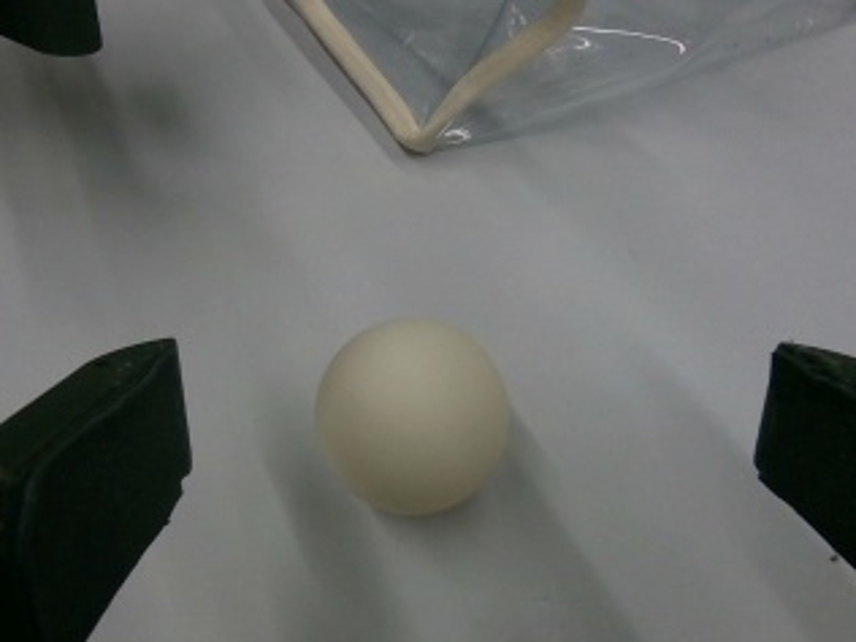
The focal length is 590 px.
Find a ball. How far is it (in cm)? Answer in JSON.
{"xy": [413, 415], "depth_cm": 10.7}
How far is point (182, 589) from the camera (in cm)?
12.2
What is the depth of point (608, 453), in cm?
14.0
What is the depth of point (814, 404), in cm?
8.0
